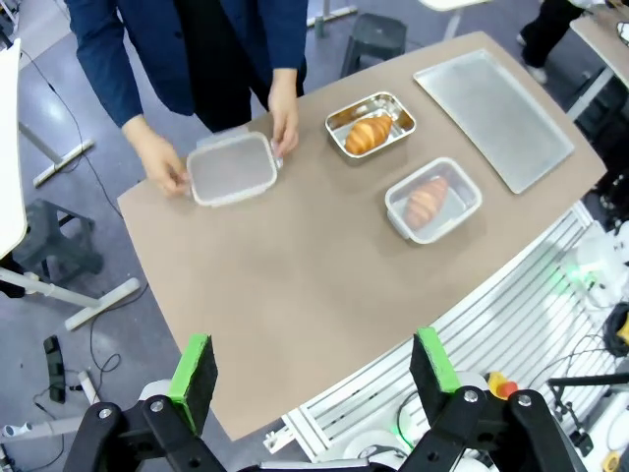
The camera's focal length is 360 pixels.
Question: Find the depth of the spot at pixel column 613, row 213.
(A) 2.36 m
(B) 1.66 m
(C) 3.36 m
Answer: B

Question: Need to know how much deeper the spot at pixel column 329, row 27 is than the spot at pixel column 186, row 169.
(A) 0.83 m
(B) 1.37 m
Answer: B

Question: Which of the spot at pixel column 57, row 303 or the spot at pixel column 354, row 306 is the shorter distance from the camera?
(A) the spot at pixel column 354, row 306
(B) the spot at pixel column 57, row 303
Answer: A

